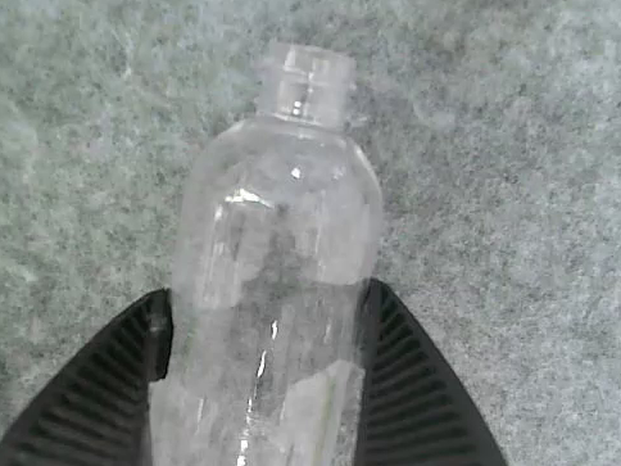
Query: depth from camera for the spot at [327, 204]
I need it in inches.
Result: about 5.2 in
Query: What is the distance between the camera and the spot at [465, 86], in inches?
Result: about 5.8 in
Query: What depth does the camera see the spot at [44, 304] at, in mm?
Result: about 134 mm
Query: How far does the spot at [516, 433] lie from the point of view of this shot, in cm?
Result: about 17.9 cm
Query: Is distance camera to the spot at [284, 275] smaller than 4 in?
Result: no
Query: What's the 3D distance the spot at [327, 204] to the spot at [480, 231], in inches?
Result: about 2.0 in
